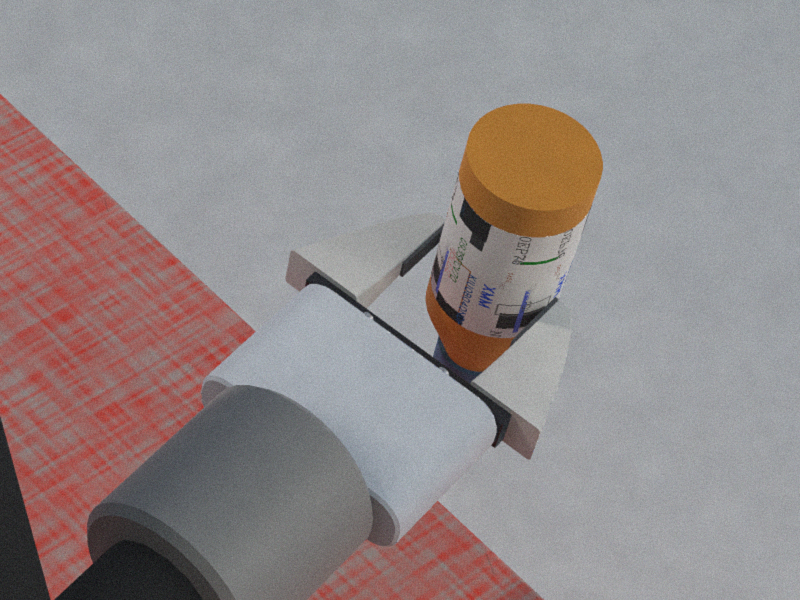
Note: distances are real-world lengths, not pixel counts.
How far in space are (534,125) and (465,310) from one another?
75 mm

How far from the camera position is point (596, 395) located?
2.099 metres

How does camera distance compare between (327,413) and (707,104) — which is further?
(707,104)

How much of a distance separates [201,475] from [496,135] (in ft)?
0.541

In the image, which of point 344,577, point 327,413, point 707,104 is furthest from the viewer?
point 707,104

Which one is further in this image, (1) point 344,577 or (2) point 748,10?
(2) point 748,10

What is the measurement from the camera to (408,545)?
3.211 feet

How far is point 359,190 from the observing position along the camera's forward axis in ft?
7.459

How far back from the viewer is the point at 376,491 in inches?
32.38

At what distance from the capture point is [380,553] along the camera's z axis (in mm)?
976

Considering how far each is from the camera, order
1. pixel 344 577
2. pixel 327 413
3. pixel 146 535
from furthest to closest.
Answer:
pixel 344 577, pixel 327 413, pixel 146 535

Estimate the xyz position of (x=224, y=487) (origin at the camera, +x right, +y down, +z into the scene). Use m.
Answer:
(-0.056, 0.060, 0.789)

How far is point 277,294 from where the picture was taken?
2.180m

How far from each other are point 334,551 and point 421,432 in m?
0.055

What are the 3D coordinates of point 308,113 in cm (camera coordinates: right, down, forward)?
(-8.7, -17.8, 234.7)

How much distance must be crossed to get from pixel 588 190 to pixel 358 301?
93 mm

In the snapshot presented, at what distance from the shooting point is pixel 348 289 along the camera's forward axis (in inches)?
34.51

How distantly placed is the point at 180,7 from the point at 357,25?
17.9 centimetres

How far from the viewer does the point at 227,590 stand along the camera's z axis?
777mm

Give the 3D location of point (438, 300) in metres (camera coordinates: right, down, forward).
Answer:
(0.014, 0.000, 0.906)

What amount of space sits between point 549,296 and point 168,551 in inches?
7.37

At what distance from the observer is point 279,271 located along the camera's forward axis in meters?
2.200

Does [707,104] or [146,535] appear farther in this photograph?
[707,104]
